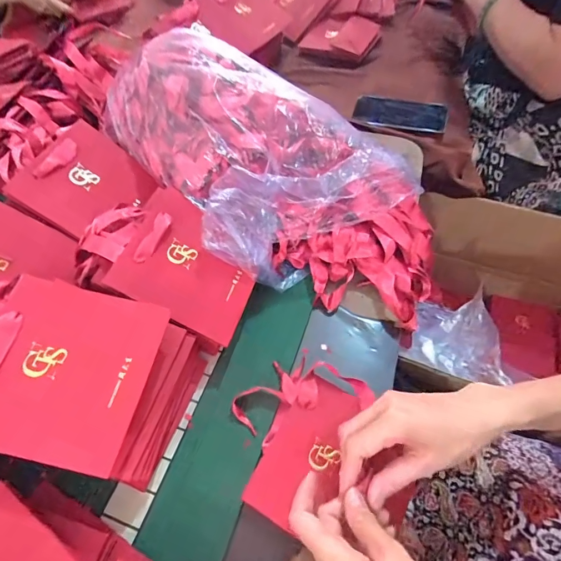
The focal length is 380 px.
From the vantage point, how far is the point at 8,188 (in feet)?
1.415

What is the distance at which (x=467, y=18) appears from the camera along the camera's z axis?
0.682 m

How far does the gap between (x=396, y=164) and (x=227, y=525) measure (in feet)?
1.413

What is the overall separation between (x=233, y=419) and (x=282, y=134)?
33.5 centimetres

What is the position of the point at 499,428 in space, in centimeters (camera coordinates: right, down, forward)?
(17.5, 11.9, 30.5)

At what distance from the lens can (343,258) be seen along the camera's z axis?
472 millimetres

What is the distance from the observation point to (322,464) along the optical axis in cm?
36.8

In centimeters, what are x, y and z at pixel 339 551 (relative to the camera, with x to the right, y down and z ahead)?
(4.2, 19.4, 27.2)

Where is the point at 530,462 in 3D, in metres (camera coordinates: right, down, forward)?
(0.290, 0.211, 0.440)

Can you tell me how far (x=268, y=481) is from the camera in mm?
358

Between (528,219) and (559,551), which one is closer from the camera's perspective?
(559,551)

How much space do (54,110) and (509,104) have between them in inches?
32.47

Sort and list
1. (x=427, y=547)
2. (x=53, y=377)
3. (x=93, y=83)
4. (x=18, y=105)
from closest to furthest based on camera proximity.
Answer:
1. (x=53, y=377)
2. (x=427, y=547)
3. (x=18, y=105)
4. (x=93, y=83)

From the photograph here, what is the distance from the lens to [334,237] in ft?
1.545

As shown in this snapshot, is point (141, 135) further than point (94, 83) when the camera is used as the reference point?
No

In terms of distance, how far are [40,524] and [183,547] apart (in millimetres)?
121

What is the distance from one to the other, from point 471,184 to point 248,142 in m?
0.439

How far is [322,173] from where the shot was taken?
0.452 m

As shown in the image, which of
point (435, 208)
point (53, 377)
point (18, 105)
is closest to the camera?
point (53, 377)

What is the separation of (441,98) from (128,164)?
681mm

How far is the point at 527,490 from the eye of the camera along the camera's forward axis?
0.416 m

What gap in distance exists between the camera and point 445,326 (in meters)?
0.574
